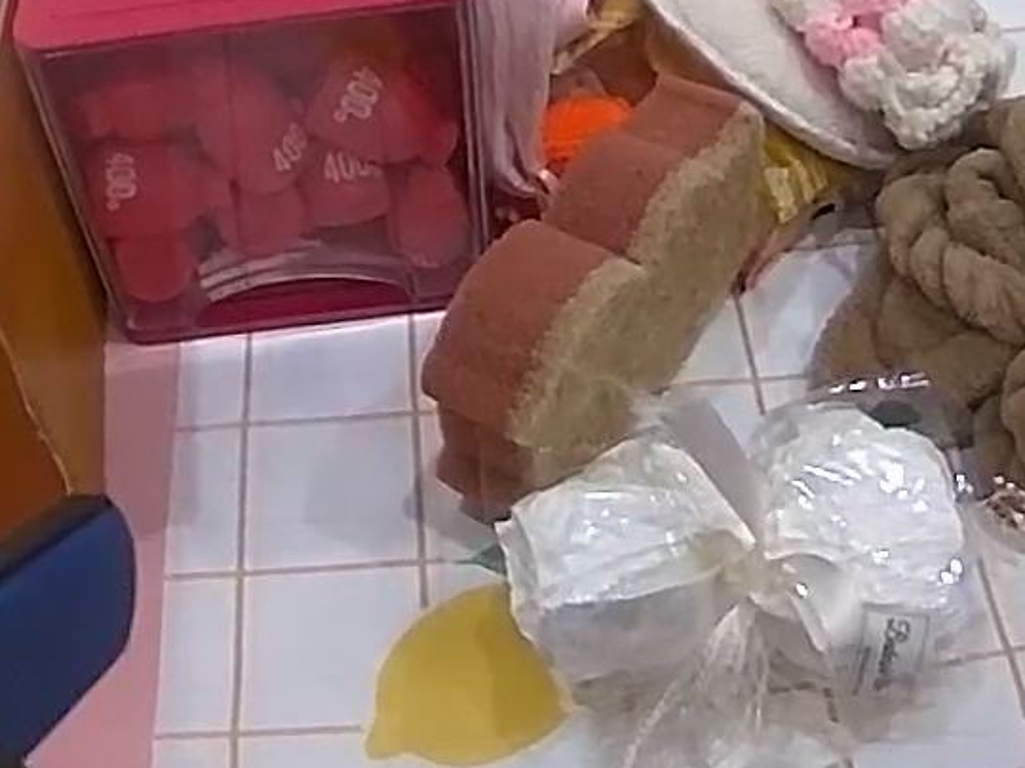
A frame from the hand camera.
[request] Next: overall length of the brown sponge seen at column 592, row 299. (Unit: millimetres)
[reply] About 124 mm.
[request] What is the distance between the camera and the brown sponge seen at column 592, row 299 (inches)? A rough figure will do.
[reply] About 13 in.
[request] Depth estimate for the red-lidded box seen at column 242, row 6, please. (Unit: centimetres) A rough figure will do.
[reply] About 33 cm.
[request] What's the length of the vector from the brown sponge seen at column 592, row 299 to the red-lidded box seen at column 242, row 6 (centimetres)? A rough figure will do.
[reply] About 11 cm.
